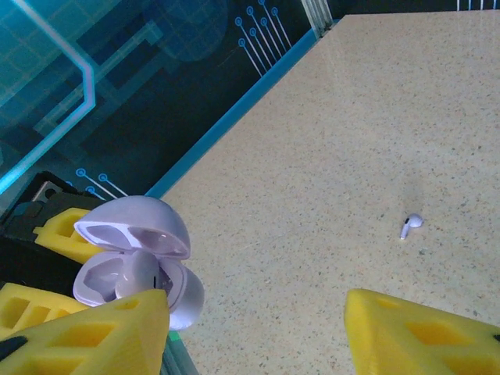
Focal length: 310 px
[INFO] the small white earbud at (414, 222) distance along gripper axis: 22.6 cm
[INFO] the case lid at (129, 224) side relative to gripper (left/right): Left
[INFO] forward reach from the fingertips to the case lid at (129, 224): 1.7 cm
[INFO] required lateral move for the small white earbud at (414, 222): Right
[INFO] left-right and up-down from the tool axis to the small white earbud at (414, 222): 18.2 cm right and 11.2 cm down
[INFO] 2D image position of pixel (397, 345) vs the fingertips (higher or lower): Lower
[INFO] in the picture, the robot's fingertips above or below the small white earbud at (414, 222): Below
